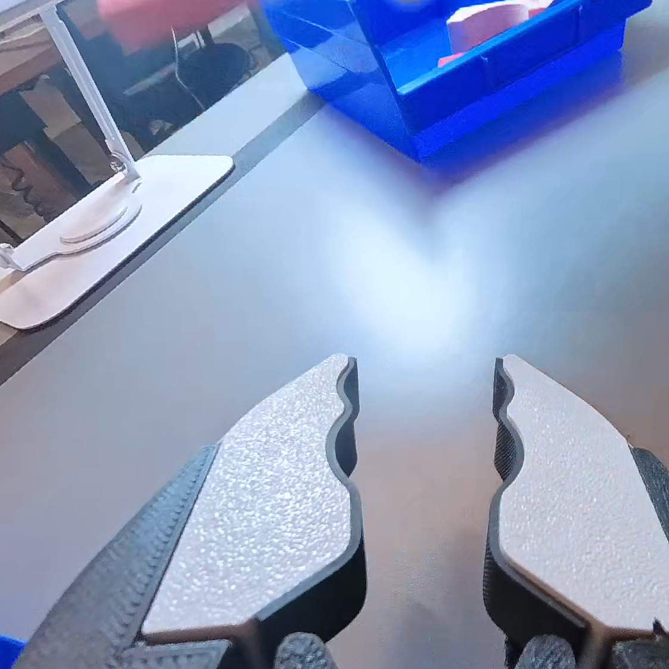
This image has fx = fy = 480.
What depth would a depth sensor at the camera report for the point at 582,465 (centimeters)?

It's 7.9 cm away.

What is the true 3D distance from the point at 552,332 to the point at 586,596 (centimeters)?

Around 16.3 cm, point to point.

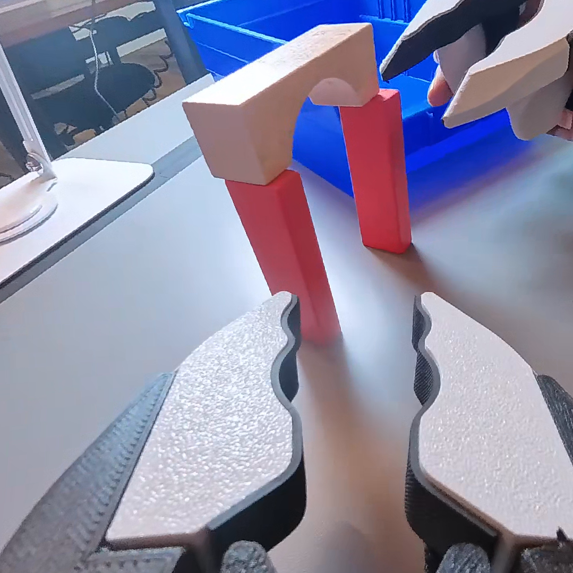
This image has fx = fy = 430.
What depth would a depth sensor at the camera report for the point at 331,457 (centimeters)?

It's 17.3 cm away.

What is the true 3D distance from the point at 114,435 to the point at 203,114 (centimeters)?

Around 12.0 cm, point to point.

